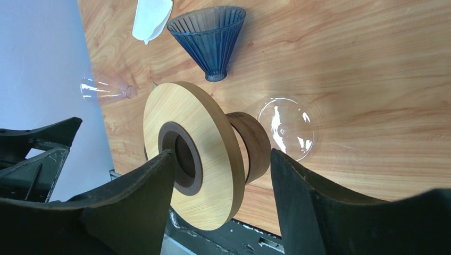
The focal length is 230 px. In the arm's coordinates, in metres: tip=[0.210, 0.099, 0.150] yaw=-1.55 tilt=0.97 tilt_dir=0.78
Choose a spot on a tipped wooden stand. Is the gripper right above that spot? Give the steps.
Tipped wooden stand: at (213, 175)
Spot straight below the gripper: (214, 153)
Offset right in the image: about -0.001 m
Offset up in the image: about -0.015 m
Image right, in the arm's axes = (cos(yaw), sin(yaw)) = (cos(-1.55), sin(-1.55)) = (0.021, -1.000)
Image up, in the arm's axes = (-sin(yaw), cos(yaw)) = (1.000, 0.021)
Move = offset right * image right + offset up * image up = -0.001 * (0.021, -1.000) + (-0.015) * (1.000, 0.021) = (-0.015, 0.001) m
Target = tip + move = (0.210, 0.099) + (-0.015, 0.001) = (0.195, 0.100) m
Distance to move = sqrt((-0.015)^2 + 0.001^2) = 0.015 m
Lined up (within 0.02 m)? 0.015 < 0.02, so yes
